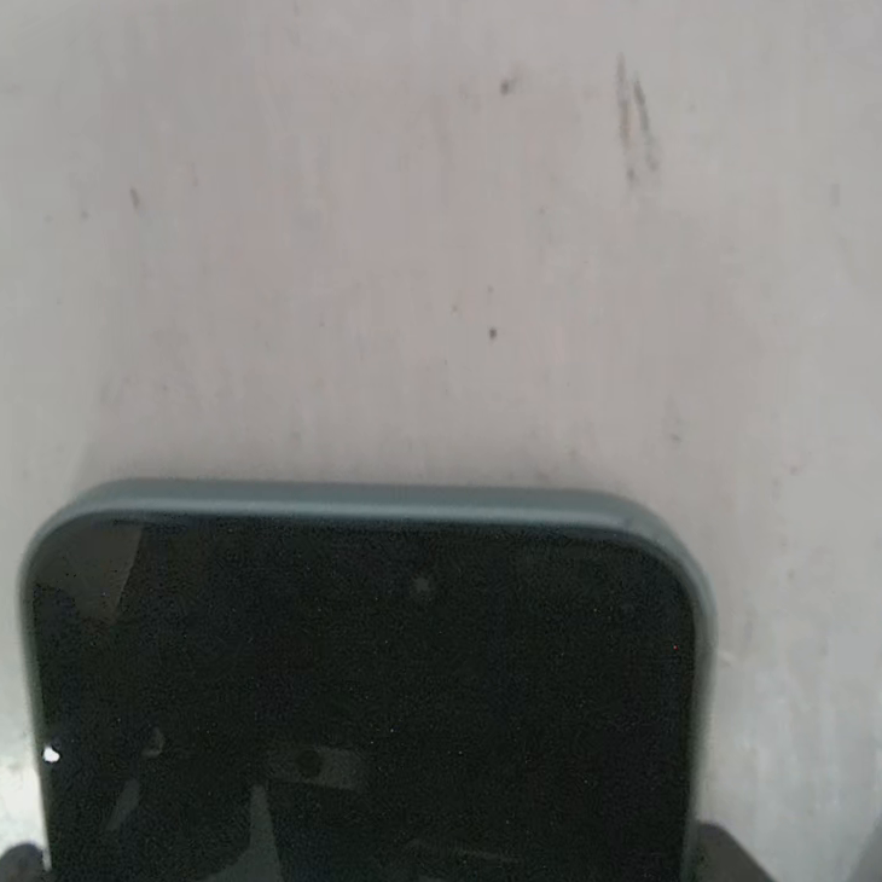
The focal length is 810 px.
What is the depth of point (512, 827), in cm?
8.8
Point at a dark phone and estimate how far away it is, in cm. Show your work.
Location: (361, 673)
Endpoints: (42, 801), (692, 801)
Size in the image = 692 - 42 = 650 px
Real size ≈ 7.0 cm
Depth = focal length × real size / size in the image = 810 × 7.0 / 650 = 8.7 cm
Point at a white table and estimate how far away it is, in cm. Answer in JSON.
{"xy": [349, 172], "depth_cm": 8.1}
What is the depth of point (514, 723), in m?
0.085
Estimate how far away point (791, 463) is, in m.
0.082
